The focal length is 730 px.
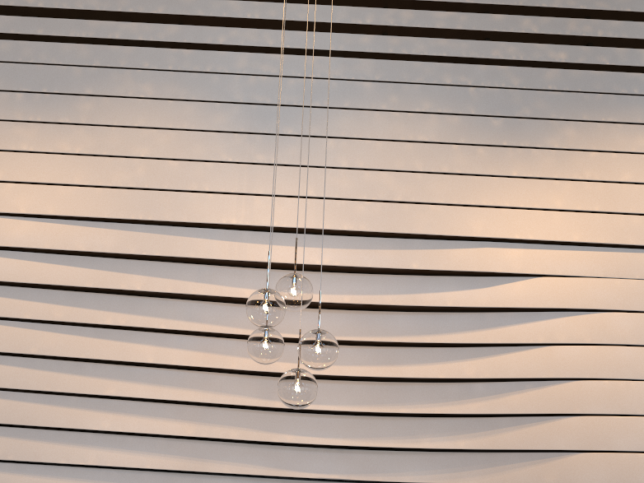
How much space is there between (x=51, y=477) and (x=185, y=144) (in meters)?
1.90

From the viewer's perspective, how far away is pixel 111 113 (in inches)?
158

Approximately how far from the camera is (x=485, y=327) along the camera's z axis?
152 inches

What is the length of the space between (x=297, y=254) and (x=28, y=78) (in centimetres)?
179

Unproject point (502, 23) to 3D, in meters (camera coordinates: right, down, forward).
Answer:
(1.03, -1.24, 4.35)

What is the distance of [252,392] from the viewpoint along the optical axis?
3.89 m

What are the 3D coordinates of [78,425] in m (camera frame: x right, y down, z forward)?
(-1.27, 0.96, 3.68)

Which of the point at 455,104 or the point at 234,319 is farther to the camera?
the point at 455,104

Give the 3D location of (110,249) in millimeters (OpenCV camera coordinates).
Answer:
(-1106, 43, 3779)

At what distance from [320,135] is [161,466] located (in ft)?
6.52

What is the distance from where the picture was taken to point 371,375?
3.88m

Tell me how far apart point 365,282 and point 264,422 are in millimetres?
949

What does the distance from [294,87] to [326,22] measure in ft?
1.53

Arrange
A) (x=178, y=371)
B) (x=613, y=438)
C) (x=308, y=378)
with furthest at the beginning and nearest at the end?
1. (x=178, y=371)
2. (x=613, y=438)
3. (x=308, y=378)

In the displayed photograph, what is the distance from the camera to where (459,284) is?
12.7ft

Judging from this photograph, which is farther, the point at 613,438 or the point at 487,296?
the point at 487,296

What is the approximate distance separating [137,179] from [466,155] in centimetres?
178

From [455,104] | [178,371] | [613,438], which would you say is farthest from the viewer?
[455,104]

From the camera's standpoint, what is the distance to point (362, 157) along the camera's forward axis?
400 cm

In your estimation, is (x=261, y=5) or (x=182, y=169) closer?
(x=182, y=169)

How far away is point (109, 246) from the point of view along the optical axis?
3785mm

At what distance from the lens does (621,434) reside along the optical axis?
3541 millimetres

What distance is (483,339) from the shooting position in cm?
383
